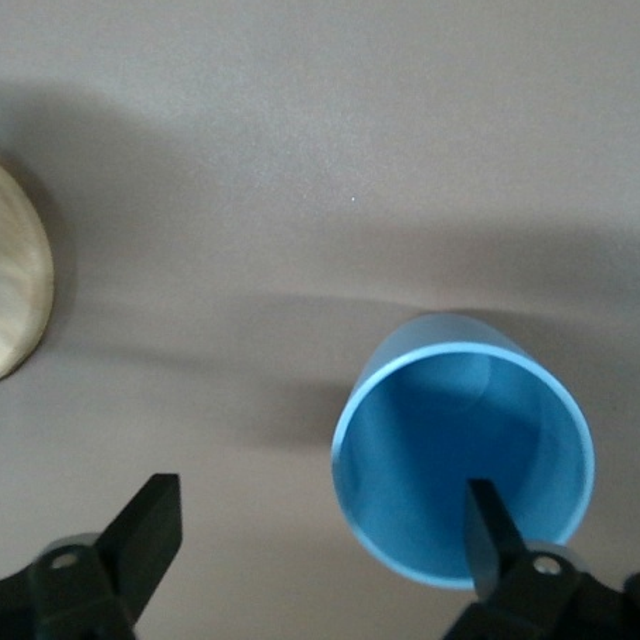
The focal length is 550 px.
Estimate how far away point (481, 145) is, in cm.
24.4
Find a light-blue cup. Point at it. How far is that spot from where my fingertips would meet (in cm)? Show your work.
Where the fingertips would meet: pixel (322, 514), depth ≈ 16.4 cm
Light-blue cup: pixel (451, 406), depth ≈ 26.7 cm
Forward = object depth − fingertip depth = 26.7 − 16.4 = 10.3 cm
Right of the fingertips ≈ 5.7 cm
Down from the fingertips ≈ -1.4 cm
Straight-line distance = √(forward² + right² + down²) = √(10.3² + 5.7² + (-1.4)²) = 11.9 cm
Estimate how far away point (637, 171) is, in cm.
24.0
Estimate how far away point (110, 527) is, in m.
0.12
